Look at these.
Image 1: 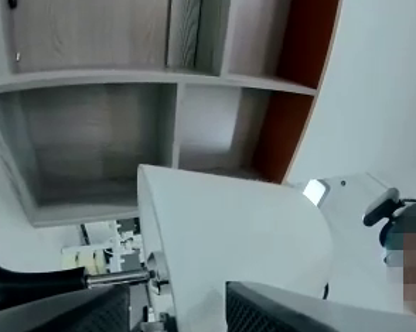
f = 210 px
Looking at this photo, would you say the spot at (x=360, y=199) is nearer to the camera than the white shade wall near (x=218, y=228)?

Nope.

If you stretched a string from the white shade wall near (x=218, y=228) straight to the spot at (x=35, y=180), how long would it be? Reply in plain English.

About 0.422m, straight-line.

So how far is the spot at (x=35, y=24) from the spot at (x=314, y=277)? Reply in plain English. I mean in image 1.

~0.502m

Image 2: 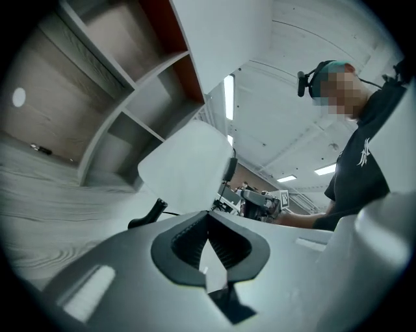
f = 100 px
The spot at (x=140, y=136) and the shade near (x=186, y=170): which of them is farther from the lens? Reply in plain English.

The spot at (x=140, y=136) is deeper.

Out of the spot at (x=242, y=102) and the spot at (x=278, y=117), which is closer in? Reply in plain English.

The spot at (x=278, y=117) is nearer the lens.

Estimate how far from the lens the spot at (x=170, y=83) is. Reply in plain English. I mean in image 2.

Looks like 0.355m.

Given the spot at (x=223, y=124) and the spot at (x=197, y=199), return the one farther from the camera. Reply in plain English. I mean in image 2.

The farther one is the spot at (x=223, y=124).

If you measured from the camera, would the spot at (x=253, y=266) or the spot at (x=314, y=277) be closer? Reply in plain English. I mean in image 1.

It looks like the spot at (x=253, y=266) is nearer.

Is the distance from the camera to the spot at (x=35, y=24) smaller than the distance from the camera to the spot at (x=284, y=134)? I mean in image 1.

Yep.

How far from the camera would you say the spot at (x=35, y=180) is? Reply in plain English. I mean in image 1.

The spot at (x=35, y=180) sits about 0.350m away.

